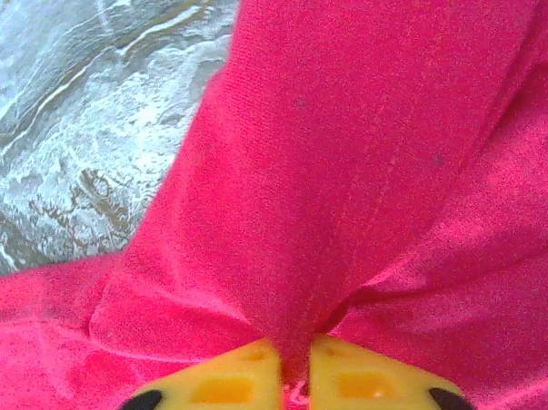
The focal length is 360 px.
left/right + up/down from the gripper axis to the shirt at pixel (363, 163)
right: 1.8 centimeters, then up: 4.4 centimeters
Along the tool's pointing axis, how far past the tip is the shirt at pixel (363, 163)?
2.3 centimeters
